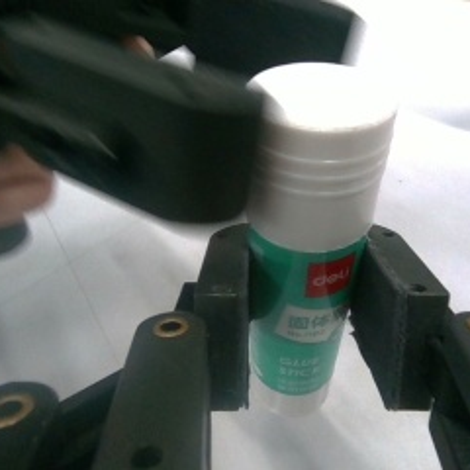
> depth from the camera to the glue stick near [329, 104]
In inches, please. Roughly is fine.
3 in
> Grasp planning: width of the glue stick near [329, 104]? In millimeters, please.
23 mm
